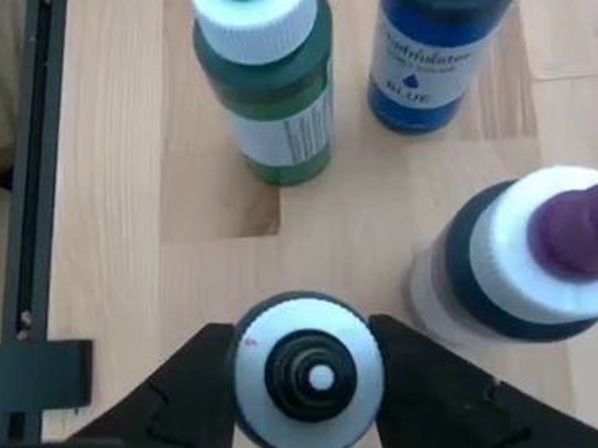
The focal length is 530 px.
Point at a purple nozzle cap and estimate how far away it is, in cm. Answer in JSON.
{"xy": [597, 224], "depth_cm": 7.2}
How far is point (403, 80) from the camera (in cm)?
16.0
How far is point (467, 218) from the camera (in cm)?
10.6
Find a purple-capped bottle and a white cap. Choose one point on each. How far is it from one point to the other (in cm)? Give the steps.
Purple-capped bottle: pixel (538, 260), depth ≈ 8.6 cm
White cap: pixel (257, 30), depth ≈ 10.7 cm
Gap in the image plane ≈ 6.5 cm
Depth gap = 10.7 - 8.6 = 2.1 cm
Total distance = sqrt(gap in the image plane^2 + depth gap^2) = sqrt(6.5^2 + 2.1^2) = 6.8 cm
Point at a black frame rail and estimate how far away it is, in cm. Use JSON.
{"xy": [18, 379], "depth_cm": 19.1}
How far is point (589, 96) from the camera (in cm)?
18.3
